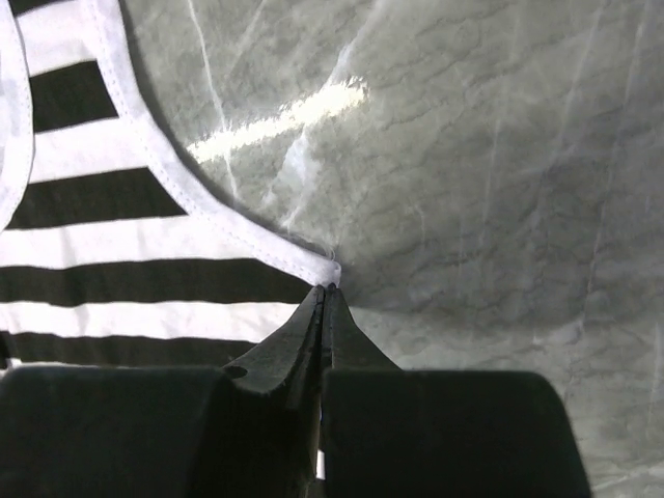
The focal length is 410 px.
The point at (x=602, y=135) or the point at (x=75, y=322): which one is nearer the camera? Closer: the point at (x=602, y=135)
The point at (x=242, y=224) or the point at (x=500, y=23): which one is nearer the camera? Closer: the point at (x=500, y=23)
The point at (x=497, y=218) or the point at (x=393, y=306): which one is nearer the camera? Closer: the point at (x=497, y=218)
